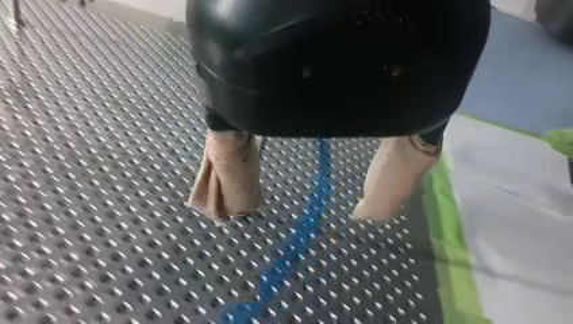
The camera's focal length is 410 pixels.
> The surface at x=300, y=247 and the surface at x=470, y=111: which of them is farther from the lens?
the surface at x=470, y=111
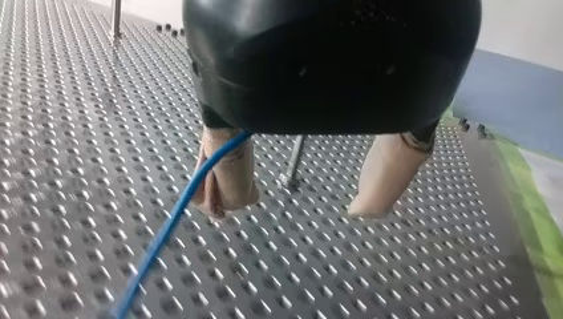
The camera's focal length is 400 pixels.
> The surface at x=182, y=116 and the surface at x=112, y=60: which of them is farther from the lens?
the surface at x=112, y=60
